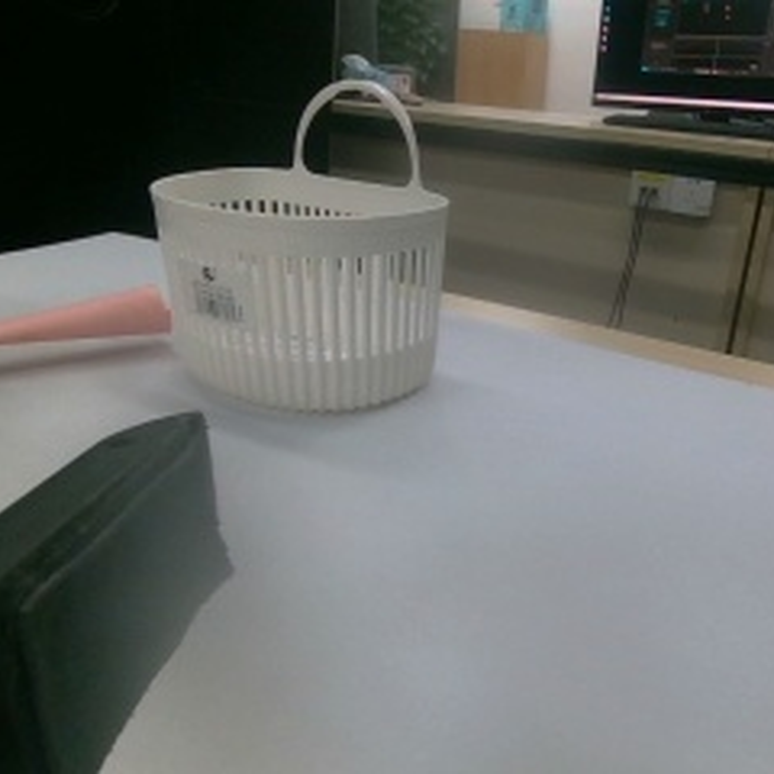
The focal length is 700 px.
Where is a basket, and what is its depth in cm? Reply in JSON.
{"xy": [301, 291], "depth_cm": 32.2}
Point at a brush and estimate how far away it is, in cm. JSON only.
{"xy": [8, 324], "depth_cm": 37.0}
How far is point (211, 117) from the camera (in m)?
1.395
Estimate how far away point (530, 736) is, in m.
0.191
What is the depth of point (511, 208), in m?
1.631
